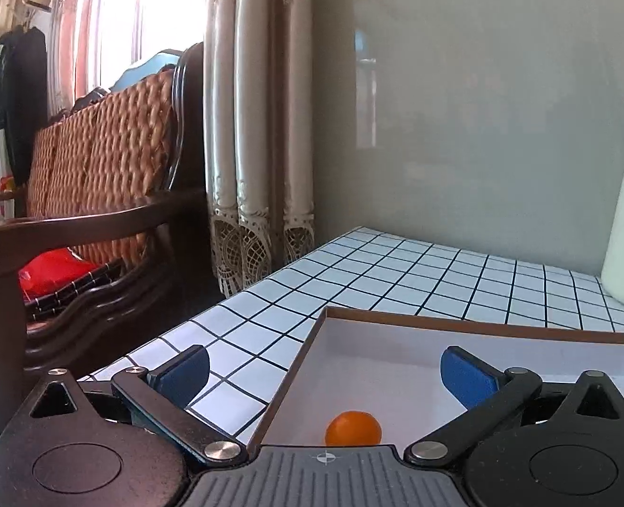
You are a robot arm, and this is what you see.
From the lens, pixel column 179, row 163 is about 26.7 inches away.
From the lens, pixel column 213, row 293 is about 29.3 inches away.
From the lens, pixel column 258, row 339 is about 12.6 inches away.
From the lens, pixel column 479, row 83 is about 18.5 inches away.
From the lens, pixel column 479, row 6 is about 16.6 inches away.
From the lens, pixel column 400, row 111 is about 22.0 inches away.
